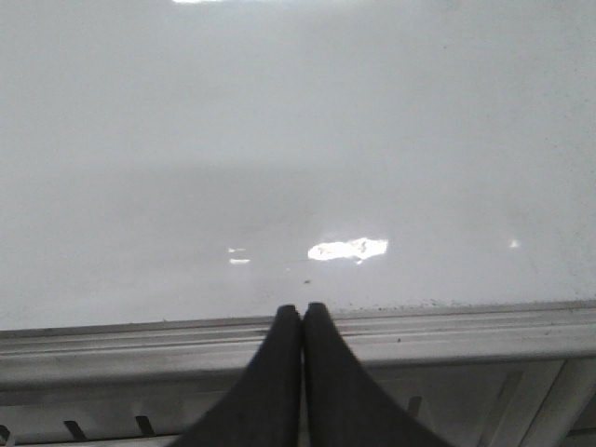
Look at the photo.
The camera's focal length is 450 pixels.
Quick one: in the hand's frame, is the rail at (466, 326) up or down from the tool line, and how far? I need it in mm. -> Move 26 mm down.
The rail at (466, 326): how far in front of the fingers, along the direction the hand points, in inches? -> Roughly 1.7 in.
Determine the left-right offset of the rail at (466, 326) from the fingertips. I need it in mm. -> It's 60 mm right.
